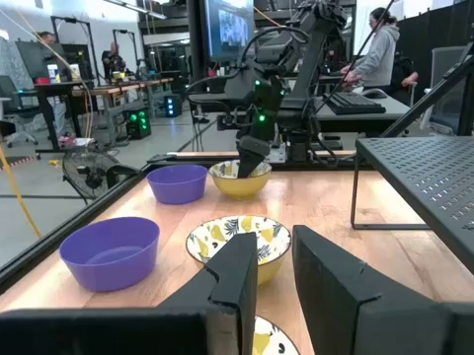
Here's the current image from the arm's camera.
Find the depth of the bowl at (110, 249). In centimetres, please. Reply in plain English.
Approximately 45.4 cm.

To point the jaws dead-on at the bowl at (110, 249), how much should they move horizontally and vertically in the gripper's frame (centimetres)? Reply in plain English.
Roughly 19.7 cm left and 19.2 cm down.

